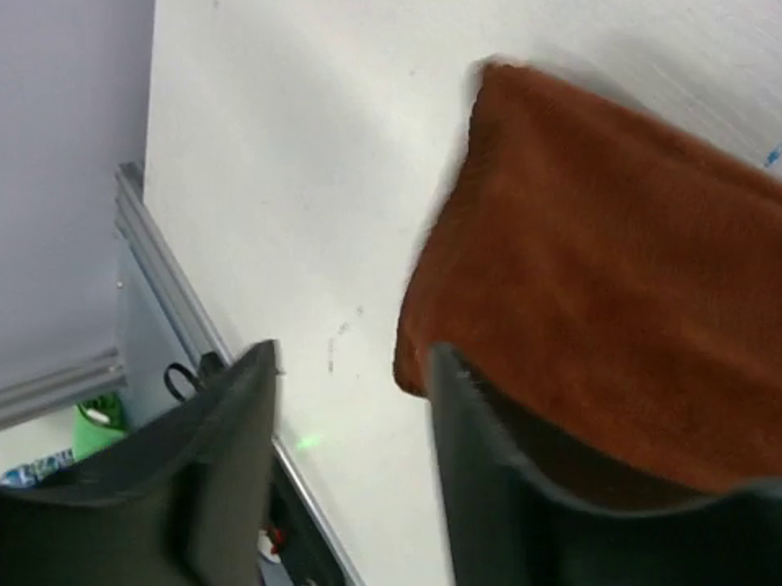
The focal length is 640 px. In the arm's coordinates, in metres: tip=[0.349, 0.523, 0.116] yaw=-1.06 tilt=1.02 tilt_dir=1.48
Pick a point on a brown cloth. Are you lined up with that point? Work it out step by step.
Brown cloth: at (637, 286)
Spot straight below the gripper: (579, 270)
Error right in the image ≈ 0.019 m
Error up in the image ≈ 0.001 m
Image right, in the arm's axes = (cos(yaw), sin(yaw)) = (cos(-1.06), sin(-1.06)) = (0.489, -0.872)
Image up, in the arm's axes = (-sin(yaw), cos(yaw)) = (0.872, 0.489)
Move = error right · image right + error up · image up = 0.019 · (0.489, -0.872) + 0.001 · (0.872, 0.489) = (0.010, -0.016) m
Target = tip + move = (0.349, 0.523) + (0.010, -0.016) = (0.359, 0.507) m
Distance to move = √(0.010² + (-0.016)²) = 0.019 m
Lined up (within 0.02 m)? 0.019 < 0.02, so yes
